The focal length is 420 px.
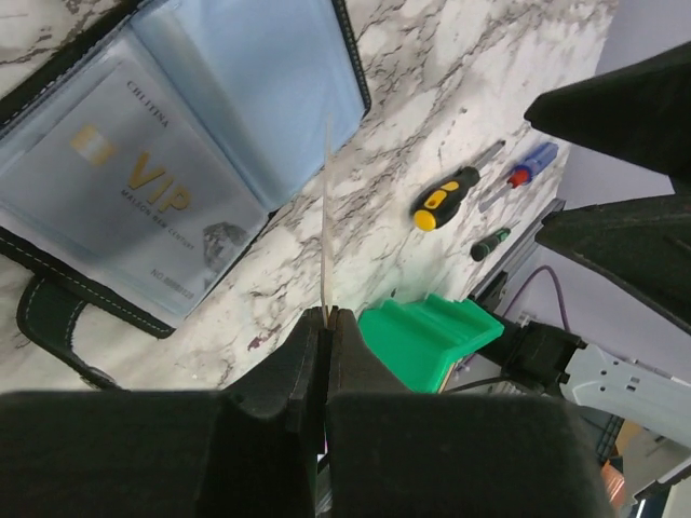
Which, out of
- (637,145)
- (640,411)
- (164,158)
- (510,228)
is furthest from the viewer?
(510,228)

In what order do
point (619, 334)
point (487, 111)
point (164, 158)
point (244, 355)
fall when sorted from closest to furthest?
1. point (164, 158)
2. point (244, 355)
3. point (487, 111)
4. point (619, 334)

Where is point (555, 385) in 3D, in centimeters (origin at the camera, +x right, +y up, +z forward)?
(24.3, -14.3, 49.4)

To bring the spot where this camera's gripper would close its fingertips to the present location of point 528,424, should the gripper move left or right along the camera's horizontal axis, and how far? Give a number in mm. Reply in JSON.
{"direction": "right", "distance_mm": 20}

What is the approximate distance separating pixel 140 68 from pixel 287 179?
78 mm

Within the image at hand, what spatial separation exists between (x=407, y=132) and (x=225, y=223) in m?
0.149

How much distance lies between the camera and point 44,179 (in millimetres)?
122

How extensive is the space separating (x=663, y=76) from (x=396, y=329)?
0.217 meters

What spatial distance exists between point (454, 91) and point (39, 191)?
0.860 feet

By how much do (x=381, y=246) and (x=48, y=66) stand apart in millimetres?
229

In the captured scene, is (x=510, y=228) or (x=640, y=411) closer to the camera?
(x=640, y=411)

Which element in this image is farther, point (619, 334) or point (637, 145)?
point (619, 334)

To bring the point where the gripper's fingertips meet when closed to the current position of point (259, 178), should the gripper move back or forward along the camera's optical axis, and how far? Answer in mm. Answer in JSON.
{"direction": "forward", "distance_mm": 33}

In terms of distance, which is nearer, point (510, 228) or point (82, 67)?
point (82, 67)

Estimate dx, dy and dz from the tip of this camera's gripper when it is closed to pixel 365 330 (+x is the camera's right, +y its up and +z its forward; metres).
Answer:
(0.019, -0.033, 0.182)

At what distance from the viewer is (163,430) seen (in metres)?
0.031

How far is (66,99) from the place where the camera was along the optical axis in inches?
4.66

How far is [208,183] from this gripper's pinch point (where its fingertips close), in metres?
0.071

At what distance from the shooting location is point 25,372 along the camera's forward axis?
0.492 feet

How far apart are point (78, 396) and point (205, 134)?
0.452ft

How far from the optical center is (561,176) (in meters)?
0.675

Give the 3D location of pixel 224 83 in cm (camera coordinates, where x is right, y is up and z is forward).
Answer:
(-4.4, 6.4, 14.9)

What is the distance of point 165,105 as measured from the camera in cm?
13.9

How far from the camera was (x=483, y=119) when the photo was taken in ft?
1.167

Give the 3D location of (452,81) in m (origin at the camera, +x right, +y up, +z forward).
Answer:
(0.072, 0.127, 0.292)

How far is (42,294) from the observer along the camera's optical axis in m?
0.140

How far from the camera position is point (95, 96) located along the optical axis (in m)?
0.123
